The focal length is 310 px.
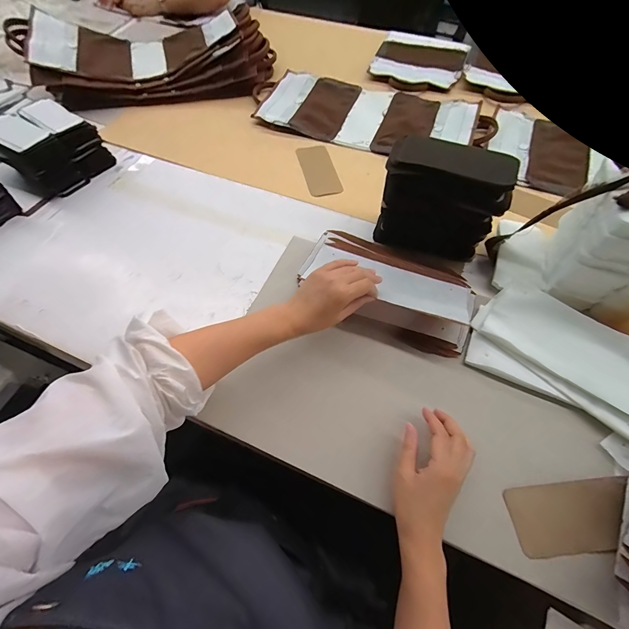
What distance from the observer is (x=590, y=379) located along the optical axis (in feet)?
1.380

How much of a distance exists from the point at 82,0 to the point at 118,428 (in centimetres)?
158.0

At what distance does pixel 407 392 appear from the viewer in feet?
1.564

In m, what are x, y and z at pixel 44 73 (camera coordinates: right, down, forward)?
(-0.627, -0.559, 0.712)

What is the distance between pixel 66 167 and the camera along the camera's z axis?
64.2 centimetres

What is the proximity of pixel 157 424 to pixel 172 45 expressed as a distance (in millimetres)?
1059

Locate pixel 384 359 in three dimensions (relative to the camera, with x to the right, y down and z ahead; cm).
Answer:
(11.3, 7.3, 49.6)

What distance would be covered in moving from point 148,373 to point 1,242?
53.4 centimetres

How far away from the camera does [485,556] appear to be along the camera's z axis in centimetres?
35.4

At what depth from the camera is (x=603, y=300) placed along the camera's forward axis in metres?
0.471

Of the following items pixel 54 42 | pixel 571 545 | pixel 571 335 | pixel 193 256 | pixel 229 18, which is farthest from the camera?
pixel 229 18

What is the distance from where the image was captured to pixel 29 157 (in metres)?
0.594

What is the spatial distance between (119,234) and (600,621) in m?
0.890

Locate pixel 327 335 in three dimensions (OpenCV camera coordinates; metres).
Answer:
(0.022, 0.035, 0.505)

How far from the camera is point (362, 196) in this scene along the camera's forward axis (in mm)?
643

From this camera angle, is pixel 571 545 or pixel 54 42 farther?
pixel 54 42

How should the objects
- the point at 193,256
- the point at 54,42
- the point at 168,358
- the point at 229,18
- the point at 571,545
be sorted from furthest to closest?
the point at 229,18 → the point at 54,42 → the point at 193,256 → the point at 571,545 → the point at 168,358

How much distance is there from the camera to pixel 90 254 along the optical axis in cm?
57.2

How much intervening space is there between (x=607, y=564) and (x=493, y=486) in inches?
4.88

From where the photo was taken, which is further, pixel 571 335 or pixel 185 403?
pixel 571 335

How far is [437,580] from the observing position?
1.042 ft

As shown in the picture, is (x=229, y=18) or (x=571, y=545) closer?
(x=571, y=545)

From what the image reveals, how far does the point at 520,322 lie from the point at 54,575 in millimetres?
581
